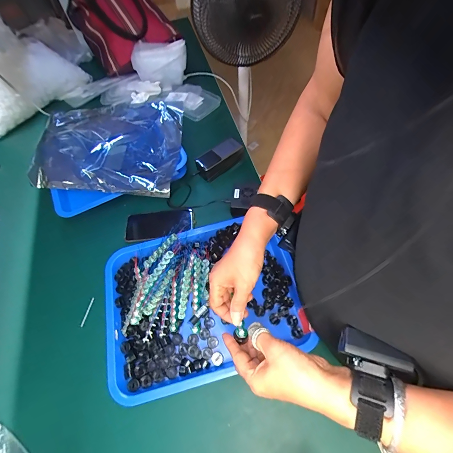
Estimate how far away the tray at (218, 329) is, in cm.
52.8
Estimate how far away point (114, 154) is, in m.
0.594
